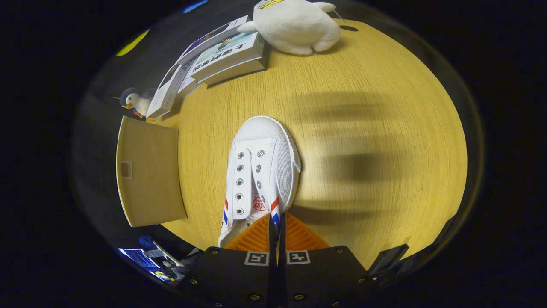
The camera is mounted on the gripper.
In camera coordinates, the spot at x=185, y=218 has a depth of 282 mm.
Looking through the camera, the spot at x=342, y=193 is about 163 mm away.
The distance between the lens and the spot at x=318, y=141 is 178 mm.
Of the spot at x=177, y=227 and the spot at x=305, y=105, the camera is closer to the spot at x=305, y=105.
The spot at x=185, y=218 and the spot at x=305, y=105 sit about 407 mm from each other.
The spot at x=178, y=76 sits 267 mm from the camera.
